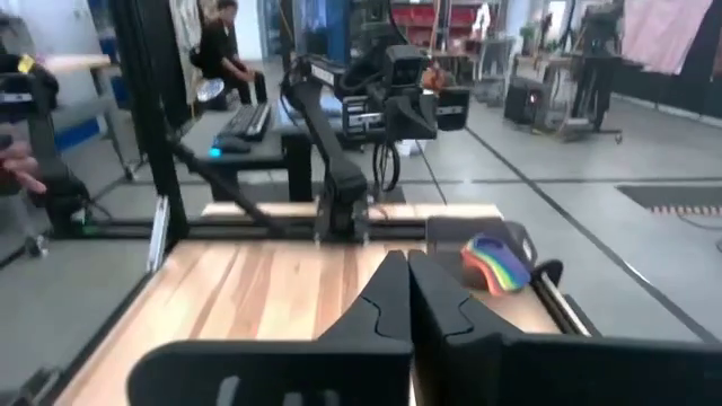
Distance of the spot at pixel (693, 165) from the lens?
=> 386.7 centimeters
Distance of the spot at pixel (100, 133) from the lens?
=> 280.6 centimeters
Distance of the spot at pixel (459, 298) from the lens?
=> 7.5 centimeters
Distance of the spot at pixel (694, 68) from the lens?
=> 446.7 centimeters
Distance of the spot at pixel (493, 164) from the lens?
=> 373.7 centimeters
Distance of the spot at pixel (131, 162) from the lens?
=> 303.8 centimeters
